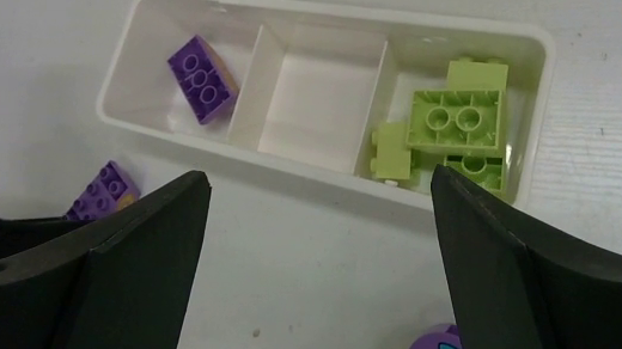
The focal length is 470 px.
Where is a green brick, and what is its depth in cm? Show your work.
Position in the image: (451, 121)
Edge pixels: (410, 123), (505, 123)
Size in the image = 505 - 410 = 95 px
Physical size ~ 4.8 cm
Distance from the camera = focal length * physical size / size in the image = 470 * 4.8 / 95 = 23.7 cm
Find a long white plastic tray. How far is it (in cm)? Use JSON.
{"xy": [324, 72], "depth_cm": 32.6}
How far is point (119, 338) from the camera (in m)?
0.089
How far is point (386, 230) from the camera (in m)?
0.289
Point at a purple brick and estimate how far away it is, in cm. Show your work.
Position in the image: (205, 79)
Edge pixels: (182, 90), (224, 66)
Size in the image = sqrt((224 - 182)**2 + (90 - 66)**2) = 48 px
Physical size ~ 3.6 cm
Distance from the camera = focal length * physical size / size in the image = 470 * 3.6 / 48 = 35.2 cm
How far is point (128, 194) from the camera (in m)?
0.347
